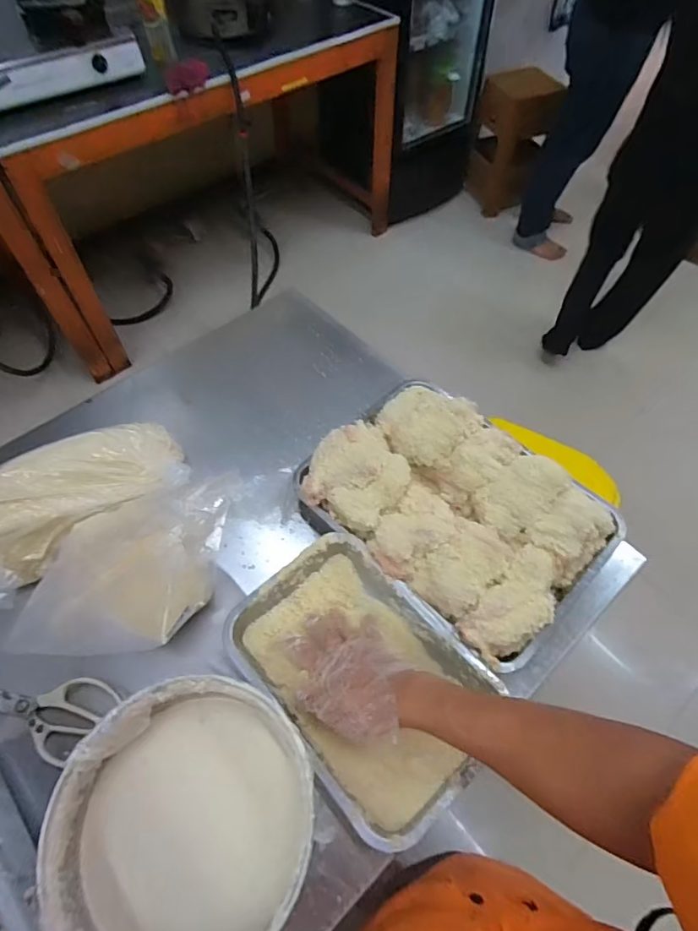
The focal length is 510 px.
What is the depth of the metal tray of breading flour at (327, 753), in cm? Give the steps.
Edge pixels: (254, 590), (458, 794)
True size ≈ 34.0 cm
Size in the image = sqrt((458 - 254)^2 + (794 - 590)^2) = 288 px
Distance from the camera = focal length * true size / size in the image = 510 * 34.0 / 288 = 60.2 cm
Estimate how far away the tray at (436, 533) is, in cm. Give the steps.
Edge pixels: (332, 429), (553, 622)
True size ≈ 39.8 cm
Size in the image = sqrt((553 - 332)^2 + (622 - 429)^2) = 293 px
Distance from the camera = focal length * true size / size in the image = 510 * 39.8 / 293 = 69.3 cm
